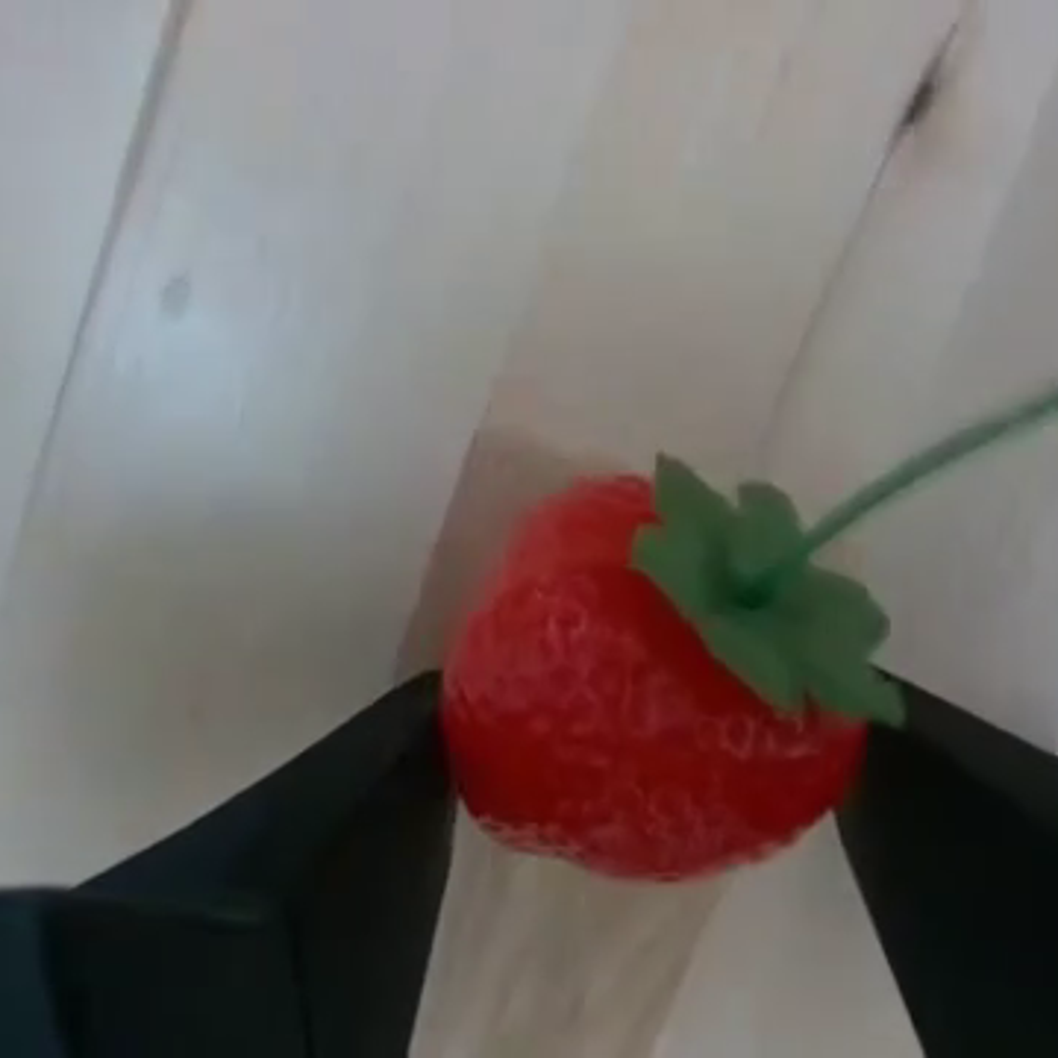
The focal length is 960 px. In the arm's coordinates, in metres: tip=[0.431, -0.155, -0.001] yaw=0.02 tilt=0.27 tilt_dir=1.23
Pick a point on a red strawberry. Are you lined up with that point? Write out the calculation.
Red strawberry: at (633, 715)
Spot straight below the gripper: (635, 703)
Offset right in the picture ≈ -0.006 m
Offset up in the picture ≈ 0.007 m
Picture right, in the arm's axes = (cos(yaw), sin(yaw)) = (cos(0.02), sin(0.02)) = (1.000, 0.020)
Picture up, in the arm's axes = (-sin(yaw), cos(yaw)) = (-0.020, 1.000)
Move = offset right × picture right + offset up × picture up = -0.006 × (1.000, 0.020) + 0.007 × (-0.020, 1.000) = (-0.006, 0.007) m
Goal = tip + move = (0.431, -0.155) + (-0.006, 0.007) = (0.425, -0.148) m
Distance to move = √((-0.006)² + 0.007²) = 0.009 m
Lined up (within 0.02 m)? 0.009 < 0.02, so yes
